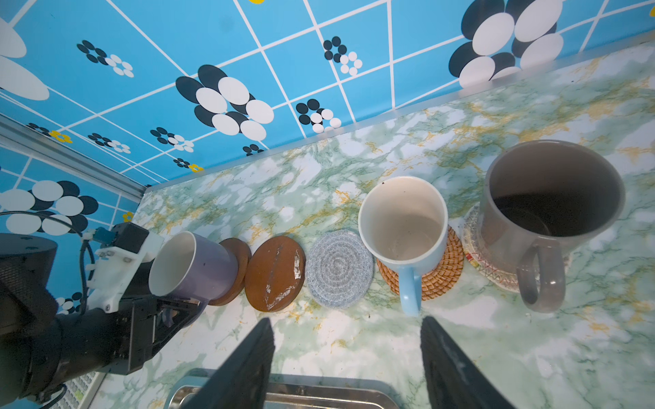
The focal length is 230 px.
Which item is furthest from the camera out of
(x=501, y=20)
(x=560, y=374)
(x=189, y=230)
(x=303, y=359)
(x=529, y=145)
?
(x=189, y=230)

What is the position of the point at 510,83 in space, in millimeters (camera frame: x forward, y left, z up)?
(361, -258, 169)

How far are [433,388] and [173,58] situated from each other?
53.0cm

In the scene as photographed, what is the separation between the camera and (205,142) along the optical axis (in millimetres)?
546

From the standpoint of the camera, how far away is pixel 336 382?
271mm

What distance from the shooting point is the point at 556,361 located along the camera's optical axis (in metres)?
0.212

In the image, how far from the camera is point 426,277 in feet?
0.918

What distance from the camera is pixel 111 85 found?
0.432 m

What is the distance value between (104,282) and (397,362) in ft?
1.120

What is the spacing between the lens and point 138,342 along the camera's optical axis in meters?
0.240

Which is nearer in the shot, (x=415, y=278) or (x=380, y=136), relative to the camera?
(x=415, y=278)

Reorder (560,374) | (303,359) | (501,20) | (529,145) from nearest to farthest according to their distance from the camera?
(529,145) → (560,374) → (303,359) → (501,20)

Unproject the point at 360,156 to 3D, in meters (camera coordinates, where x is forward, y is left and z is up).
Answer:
(0.410, -0.026, 0.070)

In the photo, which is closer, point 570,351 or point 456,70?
point 570,351

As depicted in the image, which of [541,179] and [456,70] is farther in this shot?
[456,70]

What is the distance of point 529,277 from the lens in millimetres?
214

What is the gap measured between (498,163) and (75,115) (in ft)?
2.550

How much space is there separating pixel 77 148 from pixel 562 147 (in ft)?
3.049

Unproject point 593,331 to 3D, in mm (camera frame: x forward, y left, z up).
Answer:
(211, -228, -117)

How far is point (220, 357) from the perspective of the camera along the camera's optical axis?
13.45 inches

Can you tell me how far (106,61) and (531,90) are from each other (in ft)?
2.279

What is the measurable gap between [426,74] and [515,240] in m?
0.322

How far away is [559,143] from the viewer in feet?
0.590
